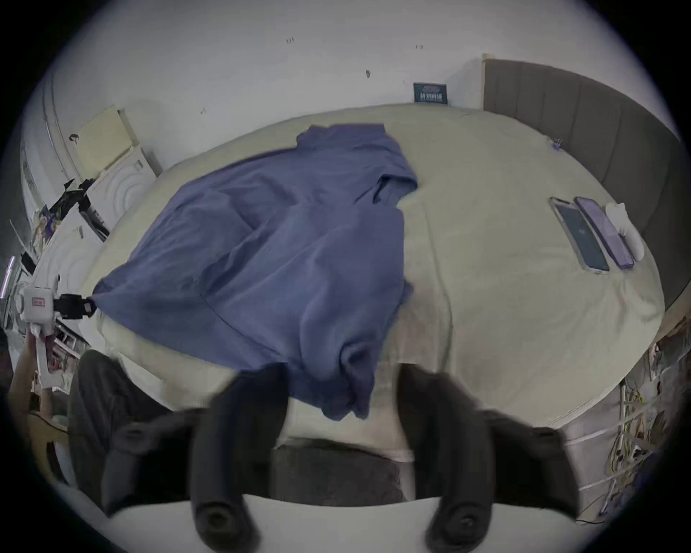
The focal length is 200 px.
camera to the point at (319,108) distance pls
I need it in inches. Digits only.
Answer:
32.0
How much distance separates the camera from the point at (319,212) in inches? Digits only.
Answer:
9.8
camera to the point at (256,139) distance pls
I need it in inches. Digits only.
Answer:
25.9
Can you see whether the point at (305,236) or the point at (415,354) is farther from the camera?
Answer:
point at (305,236)
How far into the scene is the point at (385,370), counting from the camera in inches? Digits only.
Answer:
5.5
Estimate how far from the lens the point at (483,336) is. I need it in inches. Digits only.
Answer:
5.2
